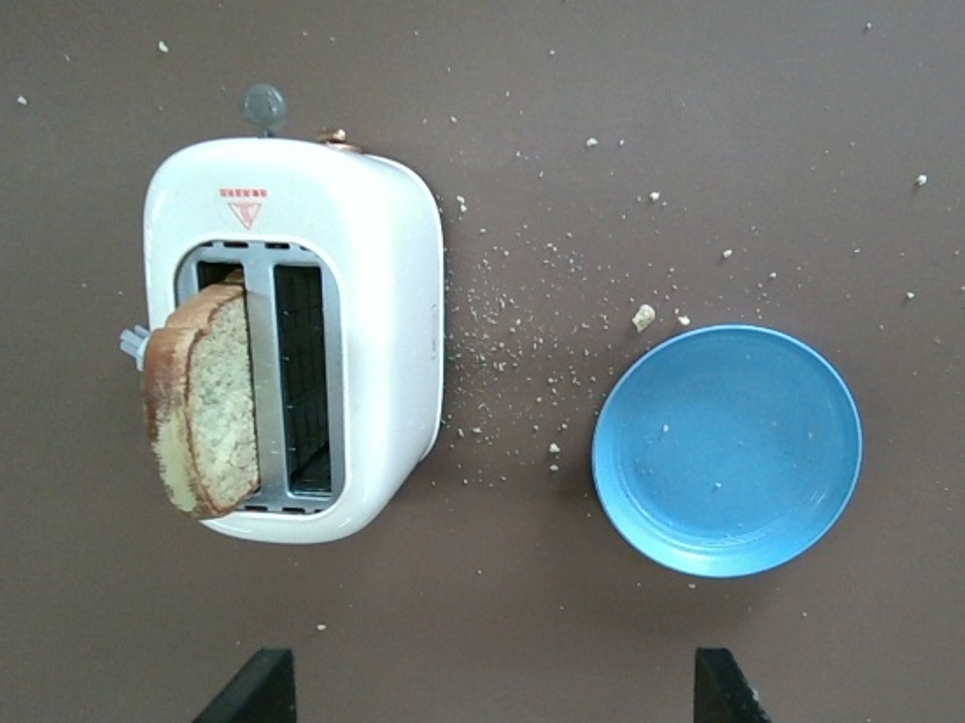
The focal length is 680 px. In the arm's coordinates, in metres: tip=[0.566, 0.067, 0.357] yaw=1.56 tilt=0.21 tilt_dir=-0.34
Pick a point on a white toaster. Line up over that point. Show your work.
White toaster: at (330, 228)
Where the gripper would land: (558, 353)
Error right in the image ~ -0.106 m
Error up in the image ~ 0.099 m
Image right, in the arm's axes = (cos(yaw), sin(yaw)) = (cos(1.56), sin(1.56)) = (0.011, 1.000)
Image up, in the arm's axes = (-sin(yaw), cos(yaw)) = (-1.000, 0.011)
Move = error right * image right + error up * image up = -0.106 * (0.011, 1.000) + 0.099 * (-1.000, 0.011) = (-0.100, -0.105) m
Target = tip + move = (0.566, 0.067) + (-0.100, -0.105) = (0.466, -0.038) m
Distance to move = sqrt((-0.100)**2 + (-0.105)**2) = 0.145 m
Lined up before the move (within 0.02 m)? 0.145 >= 0.02, so no
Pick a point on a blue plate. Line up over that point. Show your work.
Blue plate: at (727, 443)
Where the gripper would land: (558, 353)
Error right in the image ~ 0.128 m
Error up in the image ~ -0.070 m
Image right, in the arm's axes = (cos(yaw), sin(yaw)) = (cos(1.56), sin(1.56)) = (0.011, 1.000)
Image up, in the arm's axes = (-sin(yaw), cos(yaw)) = (-1.000, 0.011)
Move = error right * image right + error up * image up = 0.128 * (0.011, 1.000) + (-0.070) * (-1.000, 0.011) = (0.071, 0.127) m
Target = tip + move = (0.566, 0.067) + (0.071, 0.127) = (0.637, 0.194) m
Distance to move = sqrt(0.071**2 + 0.127**2) = 0.145 m
Lined up before the move (within 0.02 m)? 0.145 >= 0.02, so no
